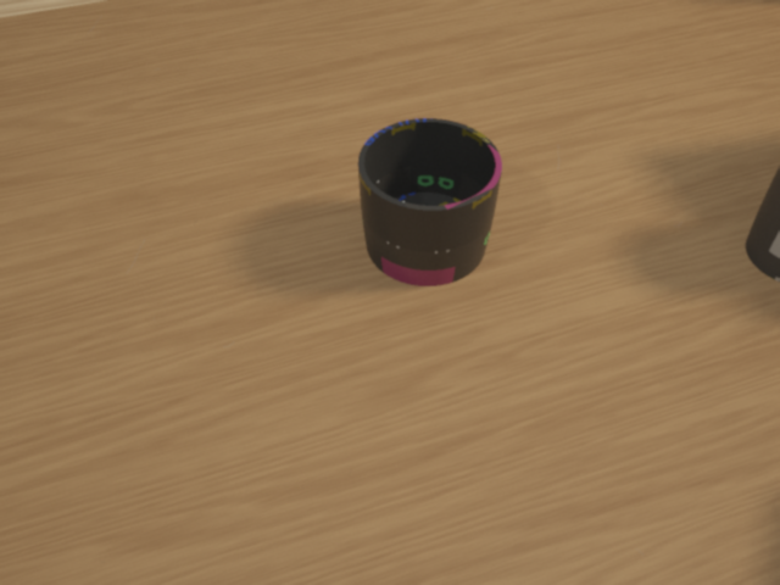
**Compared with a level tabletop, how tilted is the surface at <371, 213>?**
88 degrees.

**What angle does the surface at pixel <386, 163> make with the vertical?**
2 degrees.

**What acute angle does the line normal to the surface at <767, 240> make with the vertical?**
88 degrees.

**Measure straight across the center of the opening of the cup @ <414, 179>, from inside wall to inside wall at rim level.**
1.6 inches.

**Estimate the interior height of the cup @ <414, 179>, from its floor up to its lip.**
1.2 inches.

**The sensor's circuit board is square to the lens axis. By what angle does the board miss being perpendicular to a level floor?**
49 degrees.

